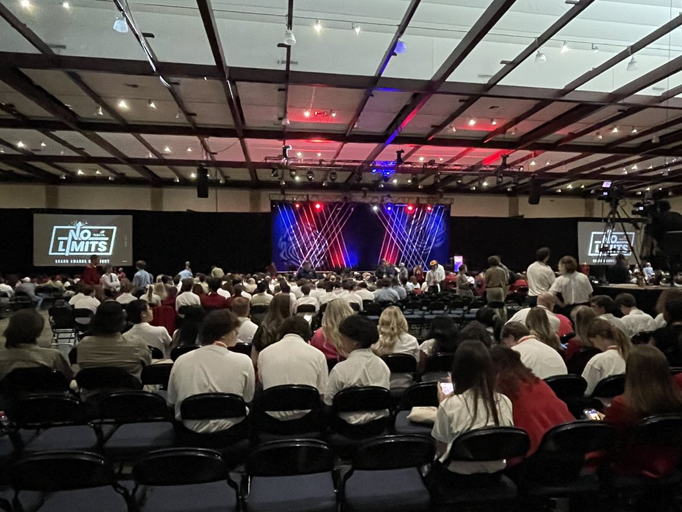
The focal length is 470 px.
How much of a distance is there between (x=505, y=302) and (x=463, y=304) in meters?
1.00

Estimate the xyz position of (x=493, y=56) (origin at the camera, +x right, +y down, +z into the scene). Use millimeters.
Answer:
(2552, -3318, 7800)

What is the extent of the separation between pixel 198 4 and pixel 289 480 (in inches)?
222

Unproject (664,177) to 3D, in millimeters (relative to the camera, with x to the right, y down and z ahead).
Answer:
(12097, -2934, 17075)

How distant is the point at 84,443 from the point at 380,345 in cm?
244

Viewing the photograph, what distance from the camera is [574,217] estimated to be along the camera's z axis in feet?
68.4

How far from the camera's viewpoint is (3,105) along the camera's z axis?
985 centimetres

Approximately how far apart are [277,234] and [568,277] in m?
13.6

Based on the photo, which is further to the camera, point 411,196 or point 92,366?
point 411,196

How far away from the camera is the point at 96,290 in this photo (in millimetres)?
8894

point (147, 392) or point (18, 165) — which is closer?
point (147, 392)

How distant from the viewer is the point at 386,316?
453cm

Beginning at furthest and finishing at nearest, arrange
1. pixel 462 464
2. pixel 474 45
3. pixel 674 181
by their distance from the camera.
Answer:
pixel 674 181
pixel 474 45
pixel 462 464

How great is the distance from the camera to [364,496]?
7.42ft

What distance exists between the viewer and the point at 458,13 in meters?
6.69

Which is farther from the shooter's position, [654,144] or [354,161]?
[354,161]

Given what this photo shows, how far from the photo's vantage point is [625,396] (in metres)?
2.46

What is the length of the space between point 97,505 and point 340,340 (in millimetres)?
2386

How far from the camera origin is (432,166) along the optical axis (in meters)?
15.3

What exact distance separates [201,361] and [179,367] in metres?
0.15

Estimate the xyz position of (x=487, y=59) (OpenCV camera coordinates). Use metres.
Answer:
(2.47, -3.30, 7.86)

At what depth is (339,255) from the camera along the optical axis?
19638 millimetres

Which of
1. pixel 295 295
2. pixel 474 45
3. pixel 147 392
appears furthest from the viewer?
pixel 295 295
